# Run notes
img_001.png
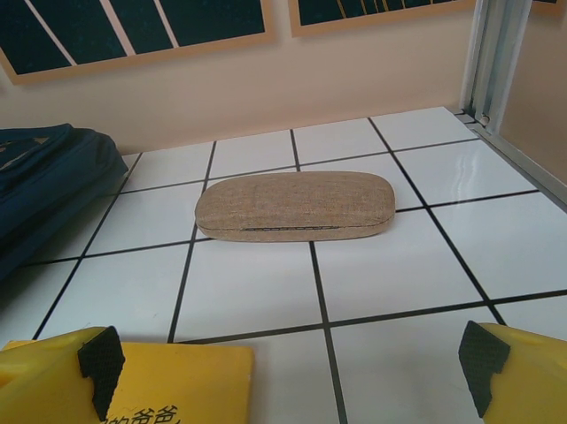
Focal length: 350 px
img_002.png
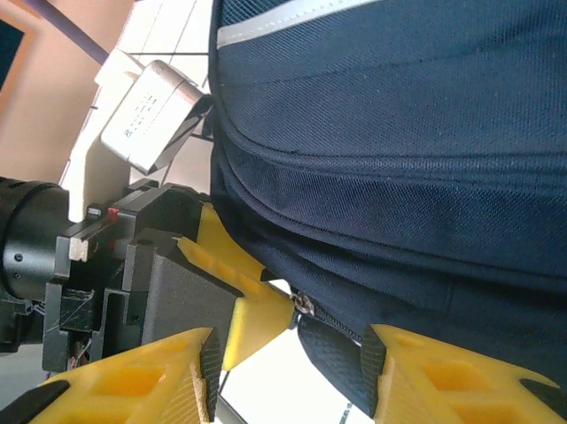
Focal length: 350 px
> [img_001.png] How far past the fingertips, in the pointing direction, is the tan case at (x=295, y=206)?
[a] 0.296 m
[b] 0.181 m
b
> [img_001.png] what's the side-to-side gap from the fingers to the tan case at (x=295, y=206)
right: 0.007 m
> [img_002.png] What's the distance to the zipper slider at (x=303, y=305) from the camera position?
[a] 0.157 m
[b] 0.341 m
a
